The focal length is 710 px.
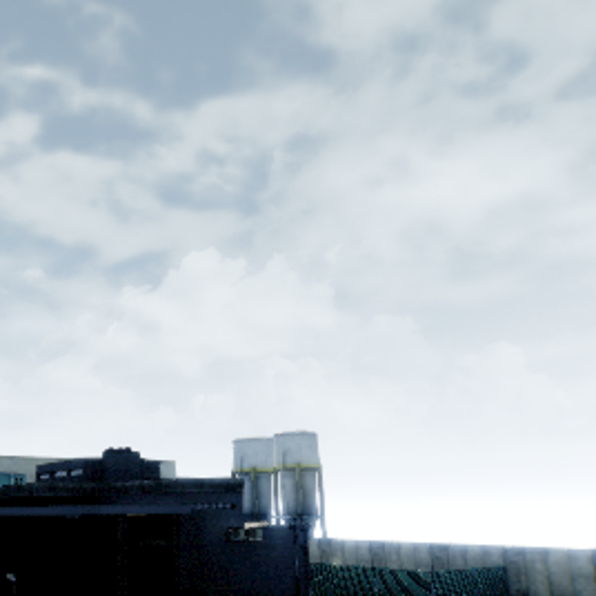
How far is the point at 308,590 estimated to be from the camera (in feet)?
115

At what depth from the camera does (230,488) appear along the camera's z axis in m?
33.4

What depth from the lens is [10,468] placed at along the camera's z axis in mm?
52050

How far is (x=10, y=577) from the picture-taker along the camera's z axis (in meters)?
35.0

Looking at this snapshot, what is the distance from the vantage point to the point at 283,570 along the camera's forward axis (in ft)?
113

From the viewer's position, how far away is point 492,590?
41401 mm

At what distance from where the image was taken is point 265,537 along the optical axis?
34206 millimetres

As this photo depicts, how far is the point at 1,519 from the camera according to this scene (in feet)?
122

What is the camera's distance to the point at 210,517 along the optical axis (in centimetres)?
3229
